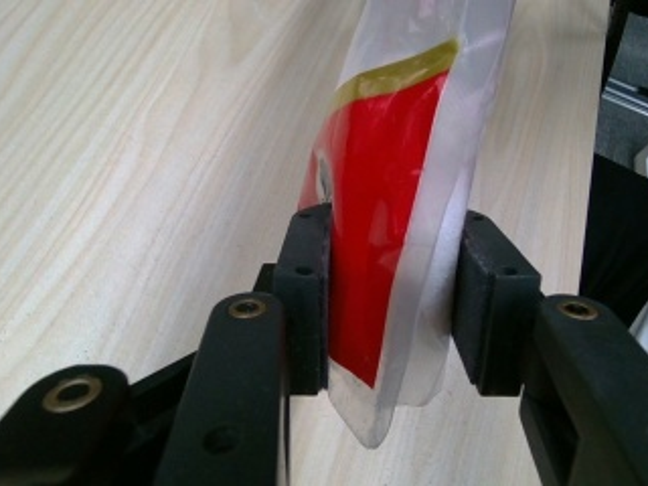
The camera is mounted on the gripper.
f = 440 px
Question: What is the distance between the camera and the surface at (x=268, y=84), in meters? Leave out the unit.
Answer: 0.278

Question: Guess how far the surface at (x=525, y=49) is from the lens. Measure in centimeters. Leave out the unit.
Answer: 31.5

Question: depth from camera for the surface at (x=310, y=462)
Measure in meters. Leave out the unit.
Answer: 0.199

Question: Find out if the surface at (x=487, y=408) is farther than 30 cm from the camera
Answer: no

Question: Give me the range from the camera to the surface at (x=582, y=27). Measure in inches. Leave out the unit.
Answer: 13.1

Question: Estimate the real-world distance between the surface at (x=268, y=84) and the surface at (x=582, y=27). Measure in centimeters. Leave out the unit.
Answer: 25.6

